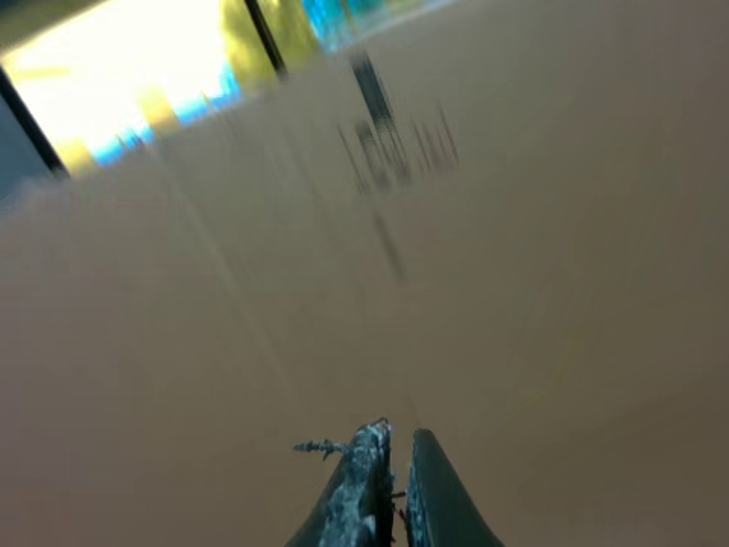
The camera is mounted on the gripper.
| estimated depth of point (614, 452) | 582 millimeters. |
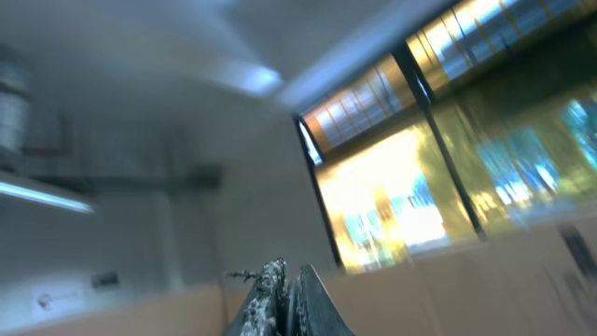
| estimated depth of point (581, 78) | 1995 millimeters. |
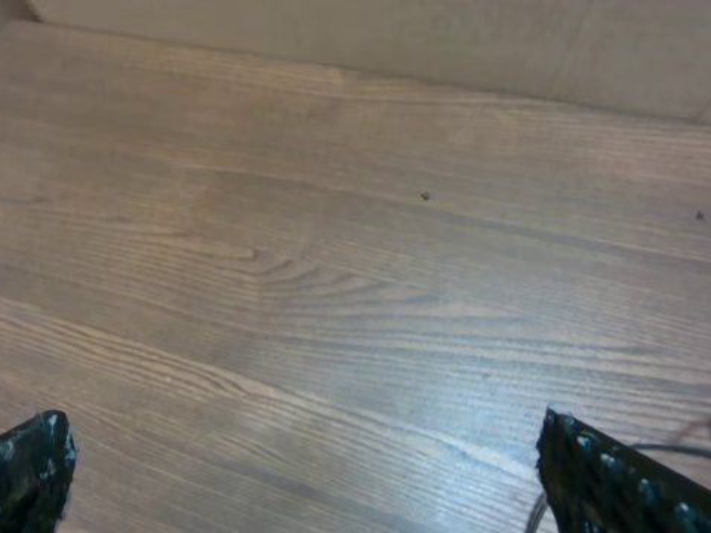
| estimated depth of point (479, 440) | 408 millimeters. |
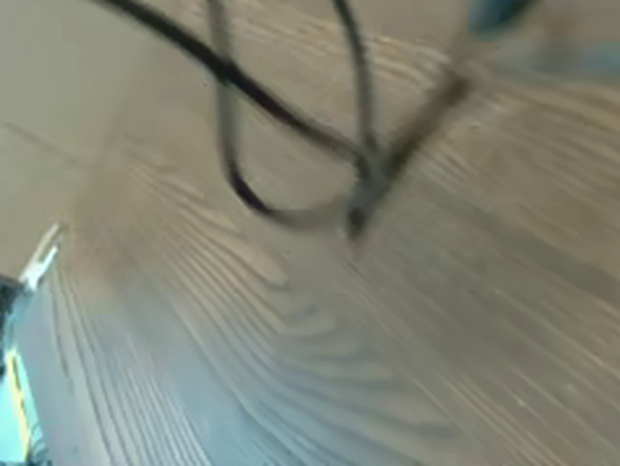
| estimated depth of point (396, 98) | 509 millimeters. |
